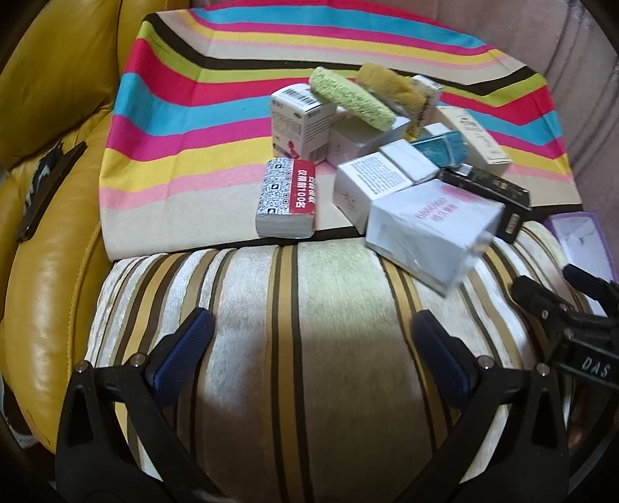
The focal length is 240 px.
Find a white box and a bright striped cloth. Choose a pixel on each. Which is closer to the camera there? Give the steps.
White box: at (366, 178), depth ≈ 15.9 cm
Bright striped cloth: at (188, 151), depth ≈ 22.5 cm
Depths: 15.9 < 22.5
Answer: white box
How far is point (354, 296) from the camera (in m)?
0.119
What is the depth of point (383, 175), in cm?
16.2
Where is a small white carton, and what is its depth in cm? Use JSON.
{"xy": [433, 228], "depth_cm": 11.5}
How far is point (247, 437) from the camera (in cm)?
6.8
